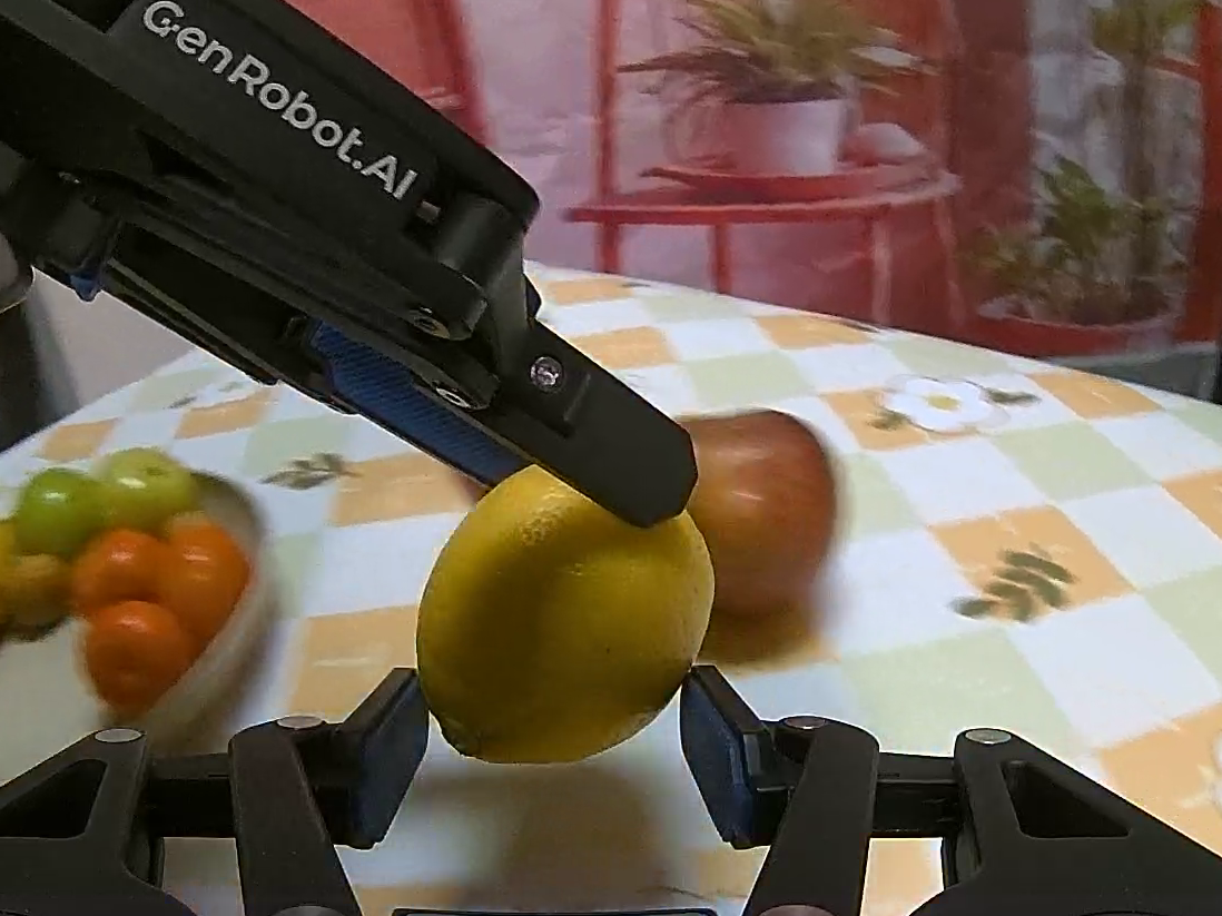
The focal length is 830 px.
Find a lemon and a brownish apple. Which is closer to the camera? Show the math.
Lemon: at (564, 622), depth: about 12.9 cm
Brownish apple: at (768, 486), depth: about 21.9 cm
Compare the depths: 12.9 < 21.9
Closer to the camera: lemon
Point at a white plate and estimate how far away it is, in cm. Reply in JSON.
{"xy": [26, 702], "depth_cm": 24.8}
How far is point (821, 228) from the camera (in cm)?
87.4
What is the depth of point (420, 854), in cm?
19.2
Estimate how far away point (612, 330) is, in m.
0.46
